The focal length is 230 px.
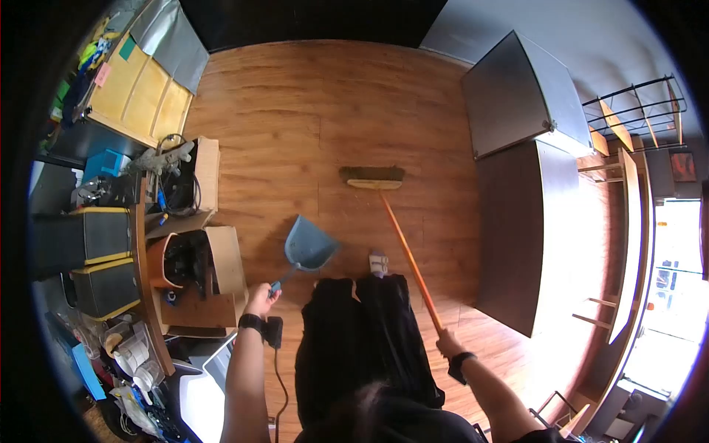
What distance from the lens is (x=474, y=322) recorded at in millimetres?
1386

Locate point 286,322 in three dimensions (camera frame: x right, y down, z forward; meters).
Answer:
(-0.489, 0.534, 1.183)

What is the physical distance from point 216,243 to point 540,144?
1.576m

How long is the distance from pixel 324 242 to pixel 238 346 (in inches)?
35.32

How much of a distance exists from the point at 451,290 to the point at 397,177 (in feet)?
2.556

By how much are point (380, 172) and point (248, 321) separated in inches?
41.49

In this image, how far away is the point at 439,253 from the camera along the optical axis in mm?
1311

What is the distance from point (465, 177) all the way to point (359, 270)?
846mm

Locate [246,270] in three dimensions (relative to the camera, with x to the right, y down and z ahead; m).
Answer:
(-0.717, 0.225, 1.157)

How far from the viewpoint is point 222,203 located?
108.7 cm

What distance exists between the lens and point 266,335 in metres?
0.406

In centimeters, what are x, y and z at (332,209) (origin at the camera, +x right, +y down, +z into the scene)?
(-20.7, -12.1, 122.5)

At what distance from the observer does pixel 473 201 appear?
130.6cm

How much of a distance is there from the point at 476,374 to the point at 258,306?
48.7 cm

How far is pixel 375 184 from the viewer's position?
121.4 cm

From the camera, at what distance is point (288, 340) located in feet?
3.833

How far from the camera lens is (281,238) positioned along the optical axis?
1.176 meters

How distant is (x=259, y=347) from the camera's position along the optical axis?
0.371m
